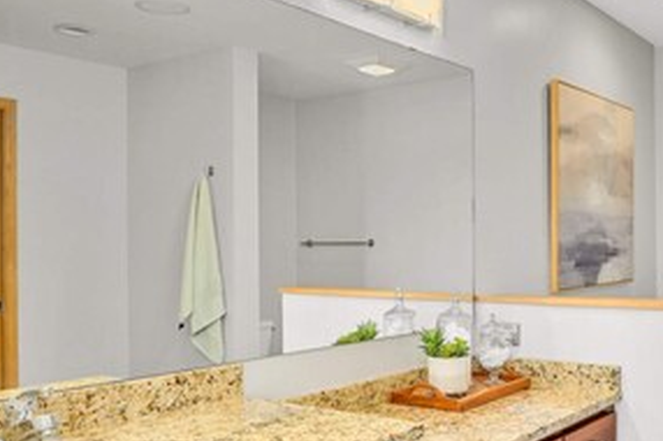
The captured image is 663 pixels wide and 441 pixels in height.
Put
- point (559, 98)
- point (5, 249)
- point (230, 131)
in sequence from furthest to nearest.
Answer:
point (559, 98) → point (230, 131) → point (5, 249)

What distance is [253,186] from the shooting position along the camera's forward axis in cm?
204

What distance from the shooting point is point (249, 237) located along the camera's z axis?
2026 millimetres

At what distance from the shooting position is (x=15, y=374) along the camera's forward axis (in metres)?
1.60

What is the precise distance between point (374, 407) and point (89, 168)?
111 cm

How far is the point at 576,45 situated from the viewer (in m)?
3.41

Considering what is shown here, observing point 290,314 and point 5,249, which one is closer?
point 5,249

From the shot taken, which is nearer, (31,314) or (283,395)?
(31,314)

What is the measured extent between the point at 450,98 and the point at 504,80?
1.23 ft

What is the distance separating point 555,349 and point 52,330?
62.0 inches

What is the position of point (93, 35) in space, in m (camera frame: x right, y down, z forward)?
(-0.48, -0.38, 1.75)

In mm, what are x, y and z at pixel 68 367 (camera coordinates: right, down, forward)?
(-511, 298, 1675)

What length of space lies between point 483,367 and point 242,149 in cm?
115

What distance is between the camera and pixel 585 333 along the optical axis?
2.46 meters

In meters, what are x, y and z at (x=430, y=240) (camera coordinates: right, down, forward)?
(0.35, 0.07, 2.64)

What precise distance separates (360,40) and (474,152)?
67 centimetres

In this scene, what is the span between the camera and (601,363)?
2.41 m

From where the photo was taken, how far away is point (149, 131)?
1.80m

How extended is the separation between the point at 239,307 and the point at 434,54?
113cm

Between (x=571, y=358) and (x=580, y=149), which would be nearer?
(x=571, y=358)

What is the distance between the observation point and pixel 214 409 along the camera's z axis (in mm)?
1841

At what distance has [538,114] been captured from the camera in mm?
3106

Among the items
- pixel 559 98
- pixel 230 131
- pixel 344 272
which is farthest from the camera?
pixel 559 98
